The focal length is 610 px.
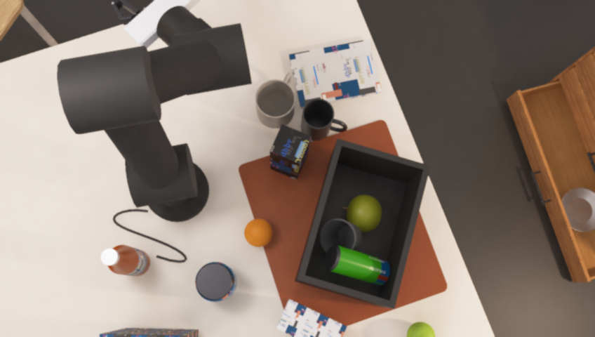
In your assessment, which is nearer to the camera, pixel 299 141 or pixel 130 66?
pixel 130 66

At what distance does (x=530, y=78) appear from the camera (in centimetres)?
246.5

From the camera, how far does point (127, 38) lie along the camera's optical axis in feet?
4.856

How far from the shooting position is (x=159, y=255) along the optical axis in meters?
1.375

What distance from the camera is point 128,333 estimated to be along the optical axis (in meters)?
1.165

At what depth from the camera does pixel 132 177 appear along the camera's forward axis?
1.160 metres

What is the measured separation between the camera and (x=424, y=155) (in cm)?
238.8

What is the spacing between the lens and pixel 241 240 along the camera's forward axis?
54.82 inches

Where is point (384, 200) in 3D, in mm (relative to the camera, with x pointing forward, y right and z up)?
(1415, 202, -74)

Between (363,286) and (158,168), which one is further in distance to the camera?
(363,286)

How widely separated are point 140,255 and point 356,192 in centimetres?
50.0

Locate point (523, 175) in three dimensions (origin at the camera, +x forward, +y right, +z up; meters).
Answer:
(2.385, 0.878, -0.029)

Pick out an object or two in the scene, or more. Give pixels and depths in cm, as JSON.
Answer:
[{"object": "can", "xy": [357, 265], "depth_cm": 121.8}, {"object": "box", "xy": [308, 322], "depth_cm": 128.0}]

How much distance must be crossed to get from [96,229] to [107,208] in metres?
0.053

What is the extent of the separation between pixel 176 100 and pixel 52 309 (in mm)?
547

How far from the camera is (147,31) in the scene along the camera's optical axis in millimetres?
1121

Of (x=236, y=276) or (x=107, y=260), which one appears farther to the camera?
(x=236, y=276)

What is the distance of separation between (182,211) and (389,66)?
4.443 ft
